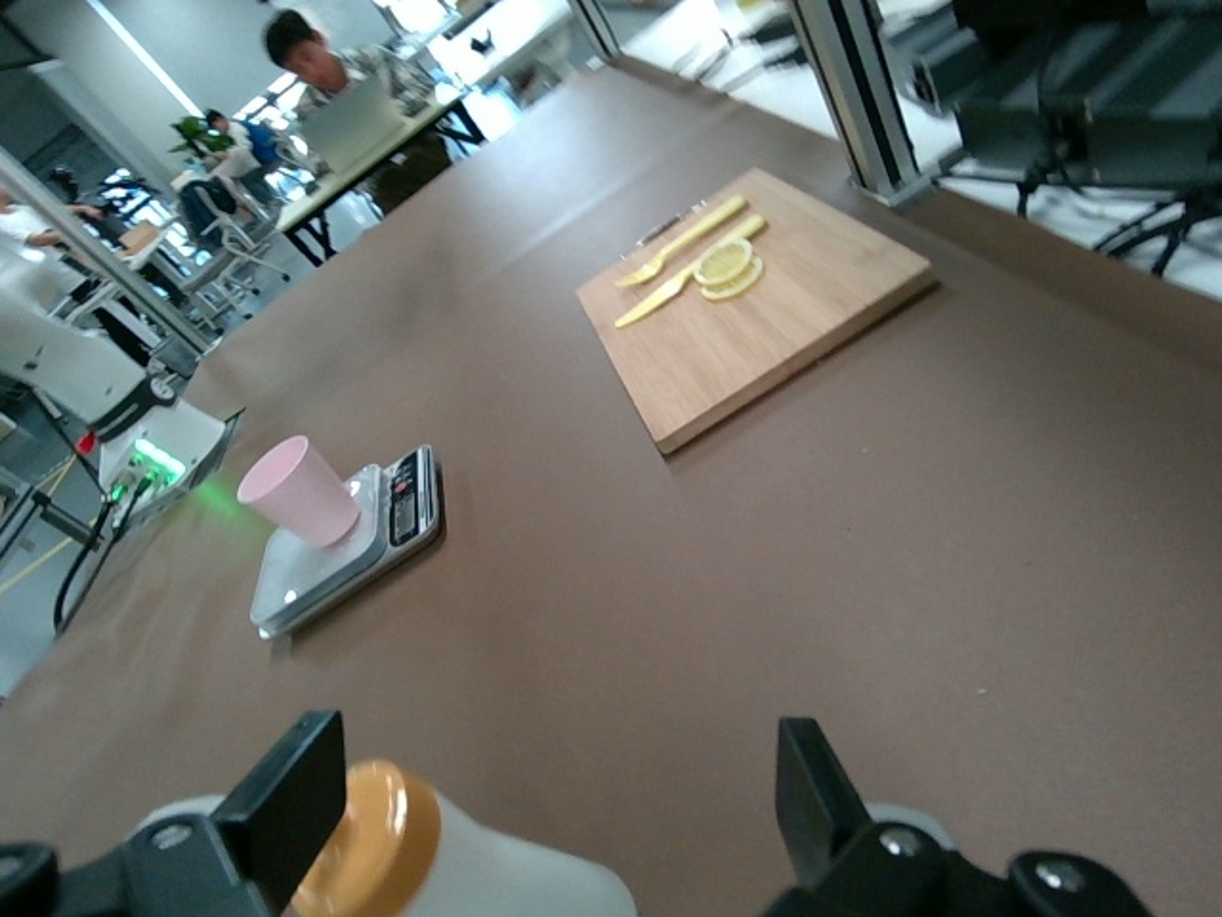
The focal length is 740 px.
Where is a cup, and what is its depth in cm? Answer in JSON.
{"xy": [291, 486], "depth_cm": 62.2}
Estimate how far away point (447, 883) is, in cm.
24.9
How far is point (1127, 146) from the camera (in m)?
0.475
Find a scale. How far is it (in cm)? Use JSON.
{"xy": [308, 581], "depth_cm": 65.4}
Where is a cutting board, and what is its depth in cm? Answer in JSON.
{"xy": [701, 358], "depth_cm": 60.1}
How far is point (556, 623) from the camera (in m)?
0.506
